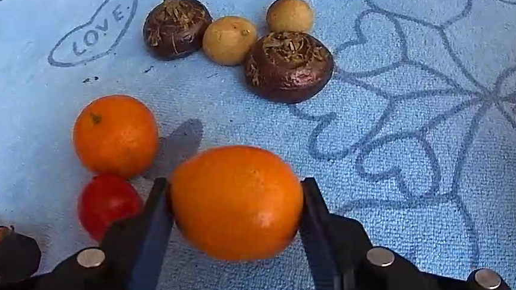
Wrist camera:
Is pulling the small red tomato located at x=108, y=200 to the left in the photo a way to move it away from the orange located at x=237, y=200?
a. yes b. no
-> a
If a sideways scanning beam hits the orange located at x=237, y=200 after the small red tomato located at x=108, y=200, is it travelling toward the right or left?
a. left b. right
-> b
